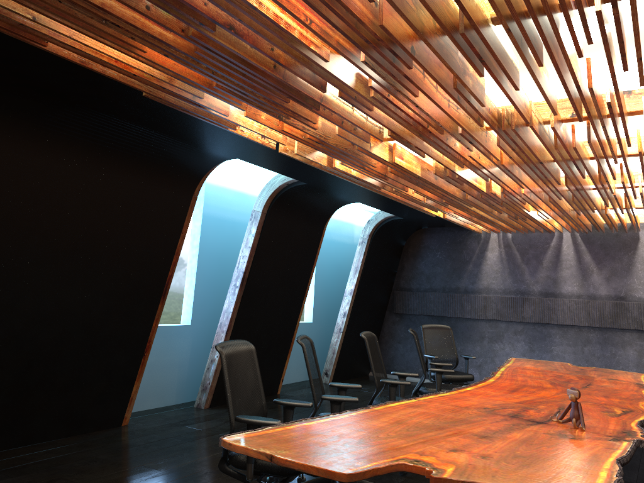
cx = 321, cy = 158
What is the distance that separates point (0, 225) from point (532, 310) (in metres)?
8.83

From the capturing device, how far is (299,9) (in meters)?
2.77

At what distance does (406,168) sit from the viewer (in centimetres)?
579

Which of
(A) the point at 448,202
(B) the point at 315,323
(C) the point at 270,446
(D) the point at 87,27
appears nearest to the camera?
(C) the point at 270,446

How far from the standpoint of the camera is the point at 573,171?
5.55m

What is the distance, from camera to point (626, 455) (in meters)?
2.98

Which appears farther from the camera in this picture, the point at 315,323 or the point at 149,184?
the point at 315,323

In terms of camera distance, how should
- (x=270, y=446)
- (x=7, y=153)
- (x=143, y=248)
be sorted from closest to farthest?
(x=270, y=446) → (x=7, y=153) → (x=143, y=248)

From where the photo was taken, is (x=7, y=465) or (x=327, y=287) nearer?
(x=7, y=465)

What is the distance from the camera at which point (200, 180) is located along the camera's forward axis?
651cm

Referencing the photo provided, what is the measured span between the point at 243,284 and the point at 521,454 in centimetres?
519

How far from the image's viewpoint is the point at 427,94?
3.67 meters

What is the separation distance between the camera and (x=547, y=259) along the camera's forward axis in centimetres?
1023

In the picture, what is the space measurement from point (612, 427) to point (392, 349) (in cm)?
798

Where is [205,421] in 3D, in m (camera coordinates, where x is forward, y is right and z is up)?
(6.71, -1.41, -3.20)

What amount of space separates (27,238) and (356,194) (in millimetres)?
4408

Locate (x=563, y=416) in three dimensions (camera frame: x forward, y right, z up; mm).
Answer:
(3772, 1649, -1759)

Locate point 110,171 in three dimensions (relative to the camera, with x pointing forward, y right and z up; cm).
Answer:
(556, -213, -13)

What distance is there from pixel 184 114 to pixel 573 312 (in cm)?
816

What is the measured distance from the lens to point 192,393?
7890mm

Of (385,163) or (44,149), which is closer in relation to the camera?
(44,149)

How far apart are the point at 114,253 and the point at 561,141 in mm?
4474

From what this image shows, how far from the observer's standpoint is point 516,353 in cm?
1013
